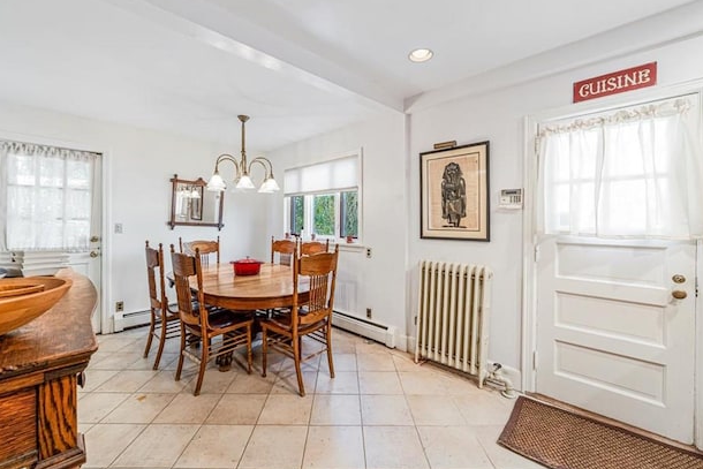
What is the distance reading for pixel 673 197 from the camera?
176cm

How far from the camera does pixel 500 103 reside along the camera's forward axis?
2.41m

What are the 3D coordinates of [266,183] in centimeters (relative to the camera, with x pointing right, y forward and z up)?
(-81, 299, 49)

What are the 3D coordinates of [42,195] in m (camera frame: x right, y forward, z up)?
(-3.09, 3.09, 0.39)

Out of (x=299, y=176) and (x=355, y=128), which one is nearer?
(x=355, y=128)

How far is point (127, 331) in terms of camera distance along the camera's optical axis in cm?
353

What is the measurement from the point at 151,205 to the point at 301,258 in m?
2.57

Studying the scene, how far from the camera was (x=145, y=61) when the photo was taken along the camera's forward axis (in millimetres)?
2139

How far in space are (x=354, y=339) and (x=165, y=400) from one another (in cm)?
176

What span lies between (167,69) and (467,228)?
2.58m

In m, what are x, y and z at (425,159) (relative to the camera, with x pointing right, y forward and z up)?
(0.67, 2.86, 0.68)

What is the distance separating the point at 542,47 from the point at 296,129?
2.52 meters

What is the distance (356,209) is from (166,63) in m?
2.16

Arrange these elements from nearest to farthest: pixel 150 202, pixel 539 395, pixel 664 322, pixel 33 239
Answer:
pixel 664 322 < pixel 539 395 < pixel 33 239 < pixel 150 202

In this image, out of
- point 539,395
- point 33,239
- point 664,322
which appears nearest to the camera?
point 664,322

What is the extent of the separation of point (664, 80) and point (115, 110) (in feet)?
14.2

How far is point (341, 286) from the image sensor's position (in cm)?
367

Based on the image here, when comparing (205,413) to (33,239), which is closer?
(205,413)

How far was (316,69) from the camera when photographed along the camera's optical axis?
211 centimetres

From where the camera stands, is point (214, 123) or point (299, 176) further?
point (299, 176)

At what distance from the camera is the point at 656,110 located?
1.80 m

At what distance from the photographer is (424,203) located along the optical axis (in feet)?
9.47

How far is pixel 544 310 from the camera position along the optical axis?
2.26m
